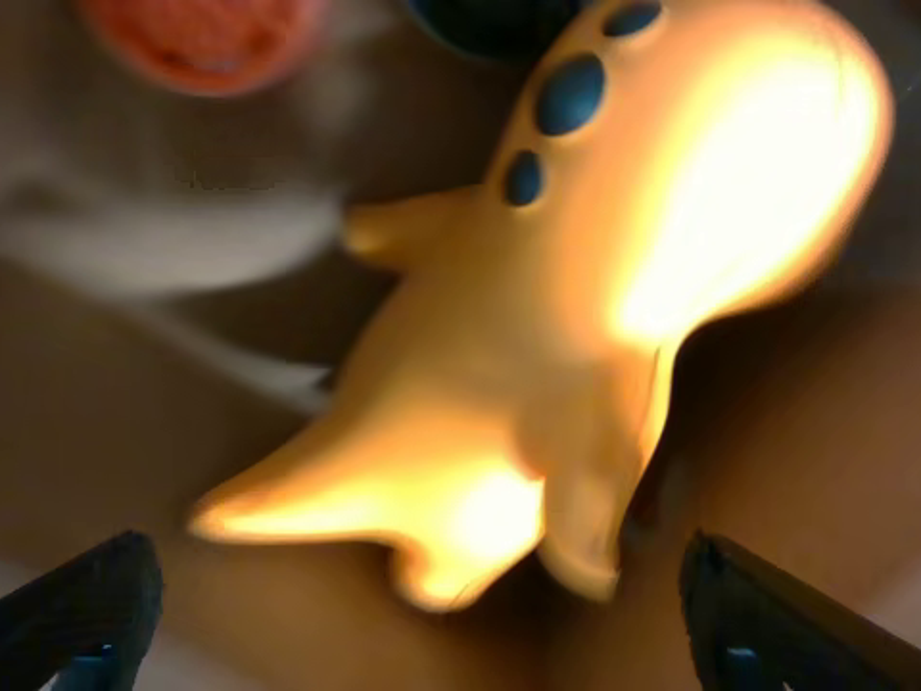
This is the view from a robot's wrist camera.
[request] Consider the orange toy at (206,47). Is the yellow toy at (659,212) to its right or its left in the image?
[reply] right
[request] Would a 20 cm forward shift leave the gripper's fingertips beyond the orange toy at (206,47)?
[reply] Yes.
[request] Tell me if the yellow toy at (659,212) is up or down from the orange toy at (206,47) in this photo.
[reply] down
